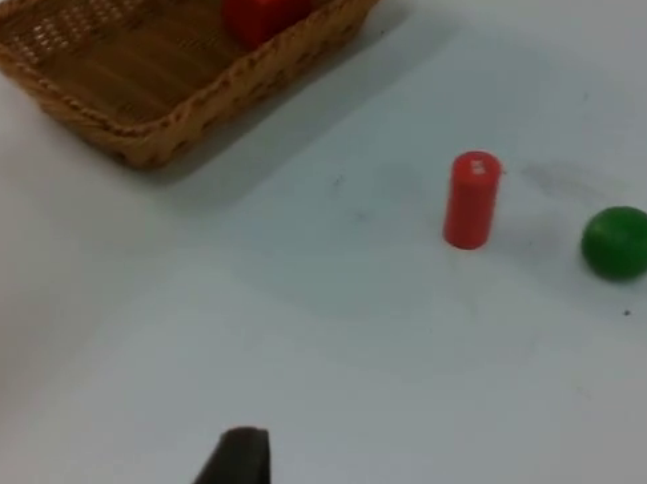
**Question:** 70 cm: is the spot at pixel 506,480 farther than that from the camera?
**Answer:** no

**Question:** I want to know how far the spot at pixel 301,480 is from the spot at pixel 95,330. Use cm. Digits only.
**Answer:** 15.8

**Question:** Is the spot at pixel 171,435 nearer the camera than the spot at pixel 40,124, or is it the reverse?
**Answer:** spot at pixel 171,435

**Question:** Of the spot at pixel 302,220 and the spot at pixel 301,480, which is a longer way from the camera?
**Answer:** spot at pixel 302,220

**Question:** Distance of the spot at pixel 545,458 from the lens, in cm? Digits only.
**Answer:** 42.1

